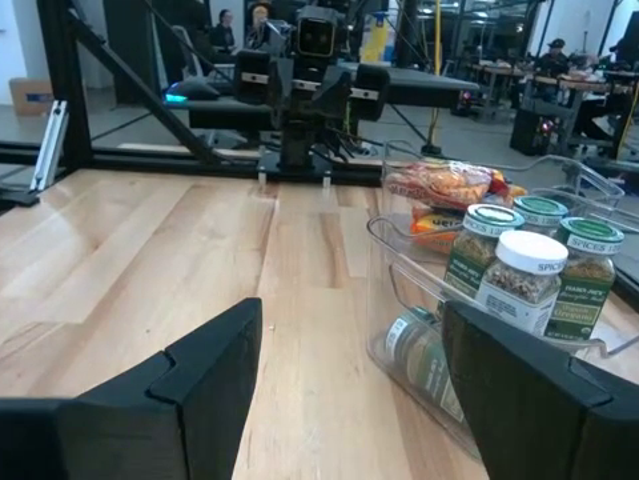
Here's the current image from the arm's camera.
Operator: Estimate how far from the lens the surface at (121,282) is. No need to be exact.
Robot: Around 39 cm.
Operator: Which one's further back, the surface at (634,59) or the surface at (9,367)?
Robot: The surface at (634,59).
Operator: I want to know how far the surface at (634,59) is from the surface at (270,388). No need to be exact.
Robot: Around 397 cm.
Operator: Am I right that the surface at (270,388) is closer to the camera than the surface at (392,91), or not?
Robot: Yes.
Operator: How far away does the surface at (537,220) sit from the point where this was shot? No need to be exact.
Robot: Around 32 cm.
